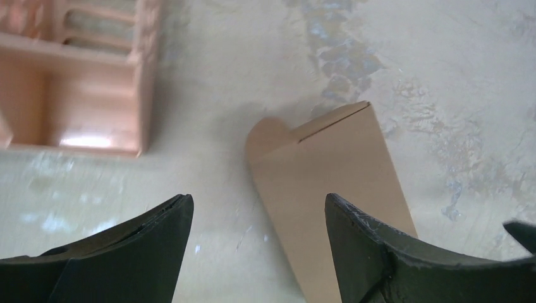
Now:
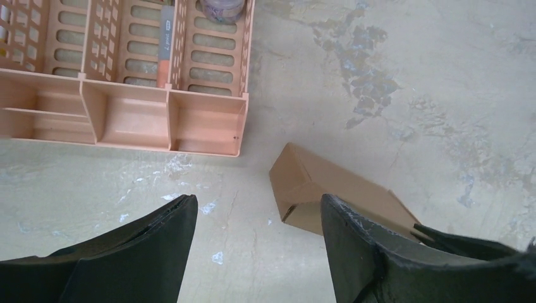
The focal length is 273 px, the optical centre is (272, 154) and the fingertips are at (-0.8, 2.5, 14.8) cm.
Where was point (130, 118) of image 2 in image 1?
out of view
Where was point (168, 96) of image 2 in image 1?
out of view
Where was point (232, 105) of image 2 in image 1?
[119, 73]
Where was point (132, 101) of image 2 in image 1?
out of view
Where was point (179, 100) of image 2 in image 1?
[31, 60]
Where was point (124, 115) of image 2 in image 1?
out of view
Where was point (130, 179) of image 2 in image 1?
out of view
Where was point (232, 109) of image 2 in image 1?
[121, 79]
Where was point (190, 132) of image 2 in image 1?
[62, 115]
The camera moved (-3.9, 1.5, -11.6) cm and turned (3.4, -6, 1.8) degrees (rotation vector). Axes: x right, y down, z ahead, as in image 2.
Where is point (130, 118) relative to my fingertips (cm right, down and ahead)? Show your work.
Match in image 1: out of view, so can't triangulate
Depth by eye ≈ 32.6 cm
Right of the camera = (x - centre x) × depth / focal length = (130 - 272) × 32.6 / 273 = -17.0 cm
Down from the camera = (y - centre y) × depth / focal length = (118 - 154) × 32.6 / 273 = -4.3 cm
From the fingertips = (right, down, depth) - fingertips = (-17.0, -4.3, 32.6) - (-0.8, 2.5, 14.8) = (-16.2, -6.8, 17.8) cm
Would closing now pinch that exact spot? no
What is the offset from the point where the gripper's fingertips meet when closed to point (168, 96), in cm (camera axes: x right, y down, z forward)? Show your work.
Match in image 1: out of view, so can't triangulate
Depth by eye ≈ 27.5 cm
Right of the camera = (x - centre x) × depth / focal length = (168 - 272) × 27.5 / 273 = -10.5 cm
Down from the camera = (y - centre y) × depth / focal length = (96 - 154) × 27.5 / 273 = -5.8 cm
From the fingertips = (right, down, depth) - fingertips = (-10.5, -5.8, 27.5) - (-0.8, 2.5, 14.8) = (-9.7, -8.3, 12.7) cm
Would closing now pinch that exact spot? no
